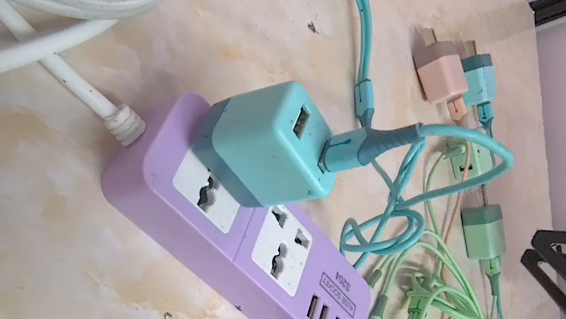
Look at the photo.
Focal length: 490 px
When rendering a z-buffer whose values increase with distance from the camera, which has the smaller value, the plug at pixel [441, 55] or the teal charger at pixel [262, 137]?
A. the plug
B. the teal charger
B
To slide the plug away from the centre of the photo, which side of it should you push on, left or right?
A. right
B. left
B
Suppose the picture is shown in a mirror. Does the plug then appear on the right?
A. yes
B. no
B
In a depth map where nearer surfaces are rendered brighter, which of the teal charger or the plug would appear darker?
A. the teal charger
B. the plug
B
